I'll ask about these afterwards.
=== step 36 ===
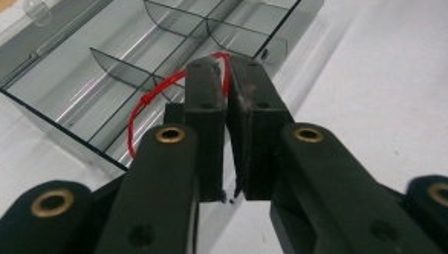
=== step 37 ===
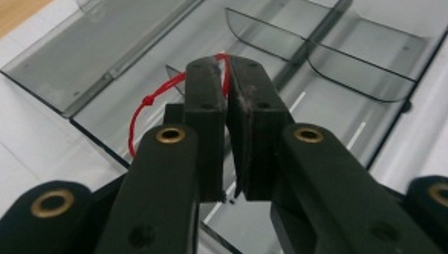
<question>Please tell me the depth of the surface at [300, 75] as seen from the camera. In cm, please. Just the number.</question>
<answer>20.6</answer>
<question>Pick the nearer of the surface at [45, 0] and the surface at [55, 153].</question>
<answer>surface at [55, 153]</answer>
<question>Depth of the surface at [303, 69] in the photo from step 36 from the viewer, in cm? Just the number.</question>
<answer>22.1</answer>
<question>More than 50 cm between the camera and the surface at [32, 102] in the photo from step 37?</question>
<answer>no</answer>
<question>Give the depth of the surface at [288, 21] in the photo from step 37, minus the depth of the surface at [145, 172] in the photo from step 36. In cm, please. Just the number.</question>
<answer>16.9</answer>
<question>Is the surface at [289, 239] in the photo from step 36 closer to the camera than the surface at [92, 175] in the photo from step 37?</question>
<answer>yes</answer>
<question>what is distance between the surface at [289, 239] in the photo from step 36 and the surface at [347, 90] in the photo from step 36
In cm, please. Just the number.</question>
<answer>15.0</answer>
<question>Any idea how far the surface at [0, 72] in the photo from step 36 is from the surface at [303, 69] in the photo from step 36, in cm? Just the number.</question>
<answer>23.6</answer>
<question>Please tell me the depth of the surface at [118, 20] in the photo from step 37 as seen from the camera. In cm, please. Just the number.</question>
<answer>25.9</answer>
